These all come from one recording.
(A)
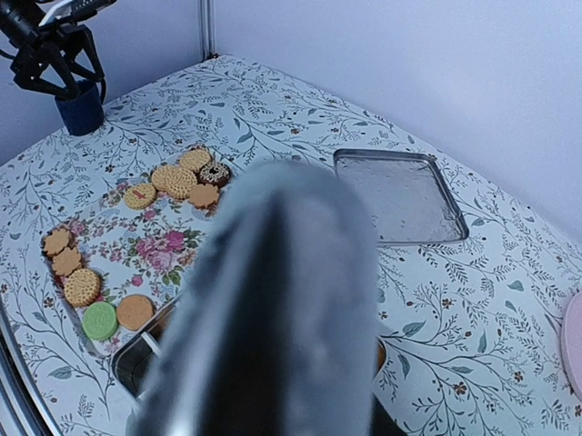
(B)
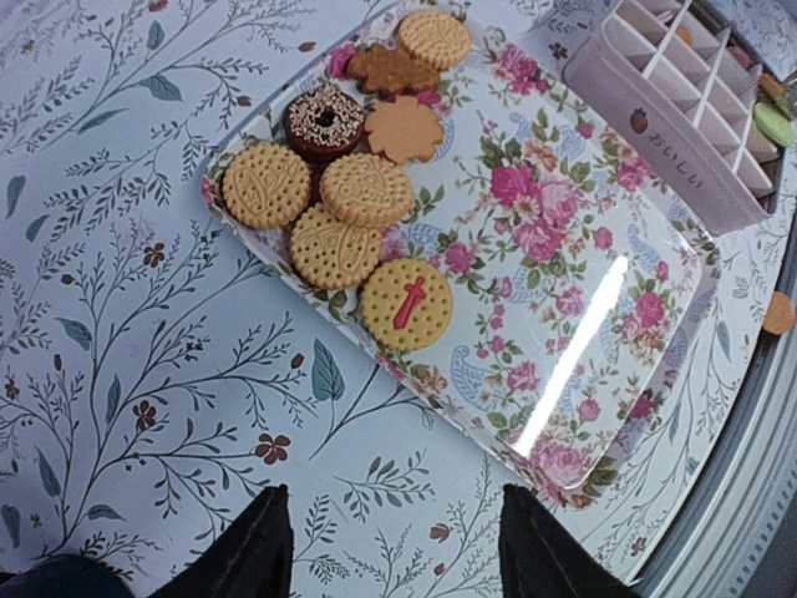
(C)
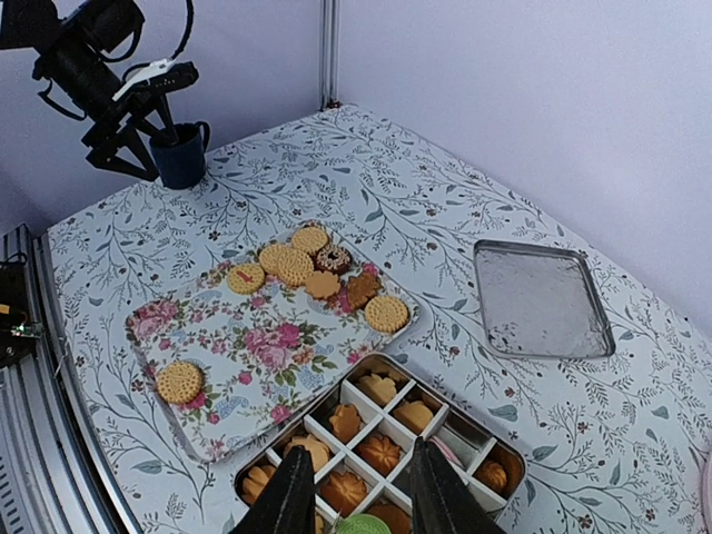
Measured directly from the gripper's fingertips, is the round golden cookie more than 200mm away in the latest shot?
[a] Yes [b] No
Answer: [a] Yes
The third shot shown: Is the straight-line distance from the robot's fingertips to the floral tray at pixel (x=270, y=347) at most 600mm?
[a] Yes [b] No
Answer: [a] Yes
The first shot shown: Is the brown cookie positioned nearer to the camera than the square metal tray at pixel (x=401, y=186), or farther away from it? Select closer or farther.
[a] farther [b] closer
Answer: [b] closer
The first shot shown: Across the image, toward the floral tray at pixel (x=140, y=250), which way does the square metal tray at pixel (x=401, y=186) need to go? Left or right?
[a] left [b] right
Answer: [a] left
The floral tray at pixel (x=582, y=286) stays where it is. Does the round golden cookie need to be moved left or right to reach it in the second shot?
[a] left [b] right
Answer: [b] right
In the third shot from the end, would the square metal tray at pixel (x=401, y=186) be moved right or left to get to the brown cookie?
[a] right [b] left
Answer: [b] left
